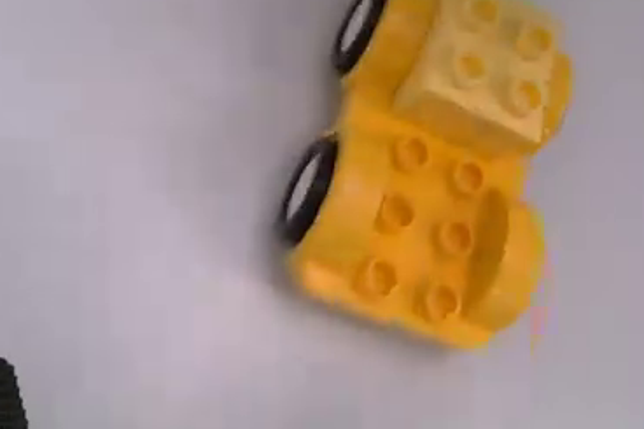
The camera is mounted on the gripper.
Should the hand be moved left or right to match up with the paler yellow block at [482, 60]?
right
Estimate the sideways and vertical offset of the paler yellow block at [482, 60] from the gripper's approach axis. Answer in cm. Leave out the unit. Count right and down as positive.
(3.0, -2.1)
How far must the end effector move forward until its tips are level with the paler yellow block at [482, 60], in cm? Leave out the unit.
7.8
